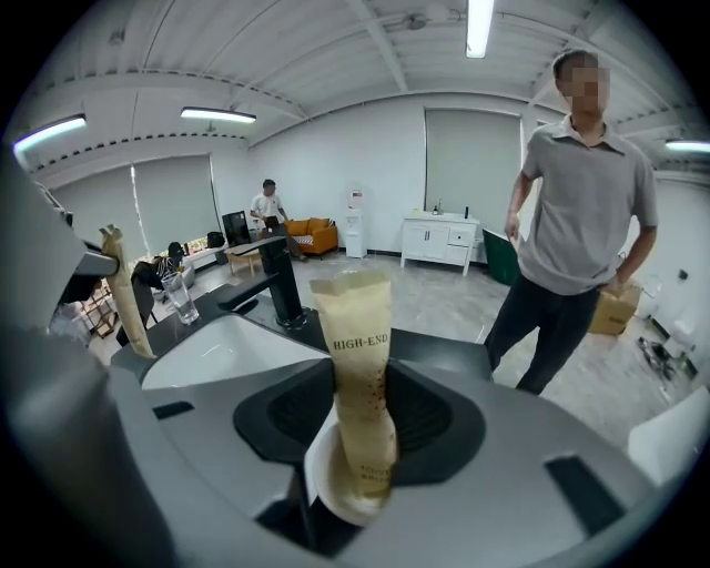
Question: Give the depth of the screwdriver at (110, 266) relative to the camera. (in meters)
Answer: No screwdriver in view, so I can't say.

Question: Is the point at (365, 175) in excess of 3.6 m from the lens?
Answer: nope

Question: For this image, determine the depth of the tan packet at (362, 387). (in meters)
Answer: 0.09 m

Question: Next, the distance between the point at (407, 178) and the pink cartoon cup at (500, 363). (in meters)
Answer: I'd need a view that shows the pink cartoon cup, and this one doesn't.

